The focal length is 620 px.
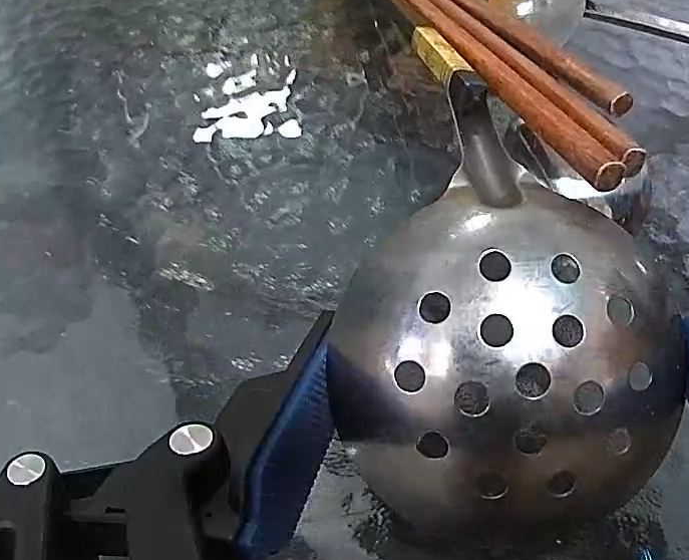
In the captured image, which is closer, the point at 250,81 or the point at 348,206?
the point at 348,206

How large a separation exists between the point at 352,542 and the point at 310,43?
178 mm

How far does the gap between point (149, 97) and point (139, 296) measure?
8.4 cm

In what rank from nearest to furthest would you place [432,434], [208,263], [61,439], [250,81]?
[432,434]
[61,439]
[208,263]
[250,81]

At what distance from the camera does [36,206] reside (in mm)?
174

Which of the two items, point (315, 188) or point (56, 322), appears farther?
point (315, 188)

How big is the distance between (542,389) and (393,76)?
0.498 feet

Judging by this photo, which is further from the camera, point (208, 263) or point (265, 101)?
point (265, 101)

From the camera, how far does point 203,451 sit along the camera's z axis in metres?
0.085

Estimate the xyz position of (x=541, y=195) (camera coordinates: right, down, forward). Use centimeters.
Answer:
(3.3, -1.4, 10.0)

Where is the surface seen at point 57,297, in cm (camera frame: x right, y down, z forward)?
(-7.8, 0.8, 15.5)

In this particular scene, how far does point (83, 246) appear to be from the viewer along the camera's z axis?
0.165 metres

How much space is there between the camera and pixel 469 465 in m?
0.094

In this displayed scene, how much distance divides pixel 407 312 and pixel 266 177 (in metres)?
0.095

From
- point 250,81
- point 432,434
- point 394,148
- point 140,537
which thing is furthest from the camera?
point 250,81

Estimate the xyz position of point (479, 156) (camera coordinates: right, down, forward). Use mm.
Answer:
(24, -22, 108)

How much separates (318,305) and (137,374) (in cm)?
4.9

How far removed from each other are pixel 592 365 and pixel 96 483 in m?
0.080

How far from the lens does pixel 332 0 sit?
24.7cm

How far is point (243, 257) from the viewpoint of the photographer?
0.163 meters

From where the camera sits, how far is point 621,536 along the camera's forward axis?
114mm

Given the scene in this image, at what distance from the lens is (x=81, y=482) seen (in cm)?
8.8

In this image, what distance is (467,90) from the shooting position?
12.2cm
